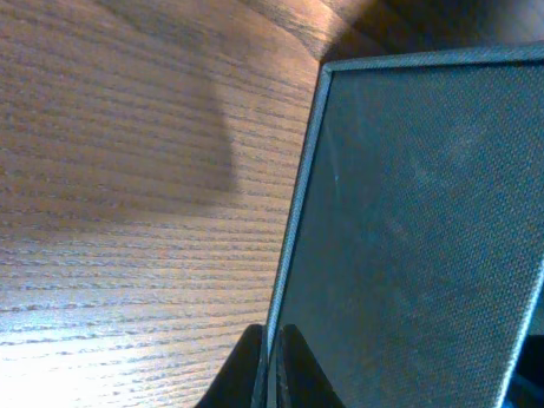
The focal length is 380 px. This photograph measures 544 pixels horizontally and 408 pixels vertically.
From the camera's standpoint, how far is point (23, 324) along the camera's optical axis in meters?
0.10

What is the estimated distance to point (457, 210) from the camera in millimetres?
95

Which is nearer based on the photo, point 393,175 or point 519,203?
point 519,203

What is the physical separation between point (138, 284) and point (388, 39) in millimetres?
127

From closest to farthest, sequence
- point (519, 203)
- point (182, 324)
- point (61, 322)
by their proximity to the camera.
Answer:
point (519, 203)
point (61, 322)
point (182, 324)

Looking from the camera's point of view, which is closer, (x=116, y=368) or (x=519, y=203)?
(x=519, y=203)

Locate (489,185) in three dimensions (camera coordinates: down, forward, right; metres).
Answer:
(-0.004, 0.090, 0.051)

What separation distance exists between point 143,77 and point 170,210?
1.51 inches

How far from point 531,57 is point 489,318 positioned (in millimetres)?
59

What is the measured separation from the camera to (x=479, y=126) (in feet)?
0.30

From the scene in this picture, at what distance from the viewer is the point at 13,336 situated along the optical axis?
0.325ft

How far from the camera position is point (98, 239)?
10.6 centimetres

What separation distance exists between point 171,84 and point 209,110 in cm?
1.3

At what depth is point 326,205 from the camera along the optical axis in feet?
0.43

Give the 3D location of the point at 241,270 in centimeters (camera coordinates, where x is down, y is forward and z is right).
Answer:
(2.4, 13.6, -1.1)

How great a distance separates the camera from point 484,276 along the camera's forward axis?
89 mm

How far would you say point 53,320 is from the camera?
104 mm

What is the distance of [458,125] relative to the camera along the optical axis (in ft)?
0.32

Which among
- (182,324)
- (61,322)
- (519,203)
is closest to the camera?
(519,203)

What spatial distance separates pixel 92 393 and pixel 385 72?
5.22 inches

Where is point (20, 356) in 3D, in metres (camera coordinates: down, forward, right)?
(0.041, 0.101, -0.068)

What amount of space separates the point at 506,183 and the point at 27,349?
12.8 cm
